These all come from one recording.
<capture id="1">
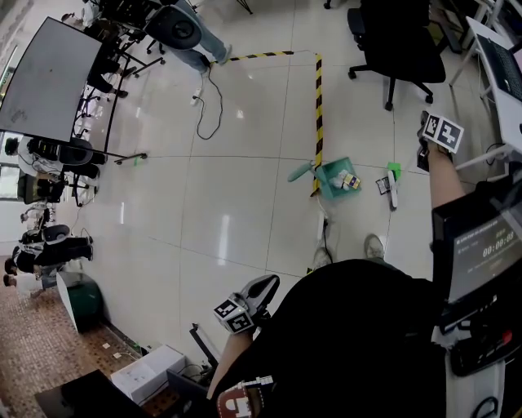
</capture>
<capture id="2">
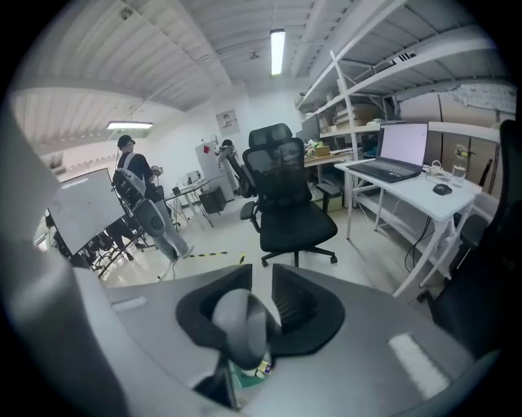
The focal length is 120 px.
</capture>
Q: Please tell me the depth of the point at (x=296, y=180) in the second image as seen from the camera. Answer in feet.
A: That's 3.4 feet.
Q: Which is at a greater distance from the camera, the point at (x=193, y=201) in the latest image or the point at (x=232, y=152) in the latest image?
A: The point at (x=193, y=201) in the latest image is further.
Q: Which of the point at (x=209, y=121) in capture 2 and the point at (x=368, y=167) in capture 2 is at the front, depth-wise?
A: I'd say the point at (x=368, y=167) in capture 2.
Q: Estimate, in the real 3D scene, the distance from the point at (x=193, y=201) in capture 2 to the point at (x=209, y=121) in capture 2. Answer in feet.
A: approx 7.5 feet
